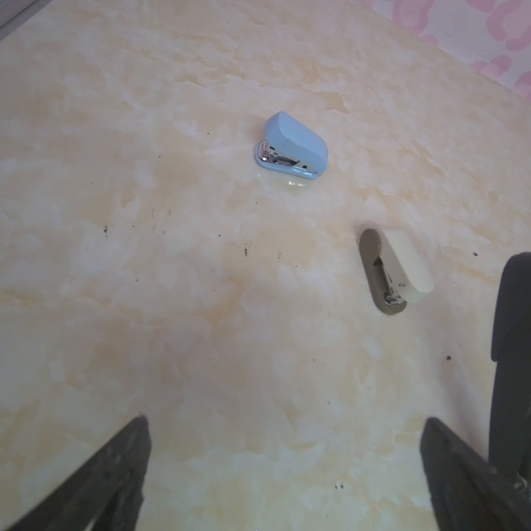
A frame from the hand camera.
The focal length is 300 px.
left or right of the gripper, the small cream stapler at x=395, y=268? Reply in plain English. The small cream stapler at x=395, y=268? right.
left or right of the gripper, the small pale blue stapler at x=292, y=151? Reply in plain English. The small pale blue stapler at x=292, y=151? right.
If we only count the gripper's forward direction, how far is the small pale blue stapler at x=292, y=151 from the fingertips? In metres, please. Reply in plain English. Around 0.194 m forward.
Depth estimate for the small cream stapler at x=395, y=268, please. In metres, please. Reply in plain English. 0.220 m or so.
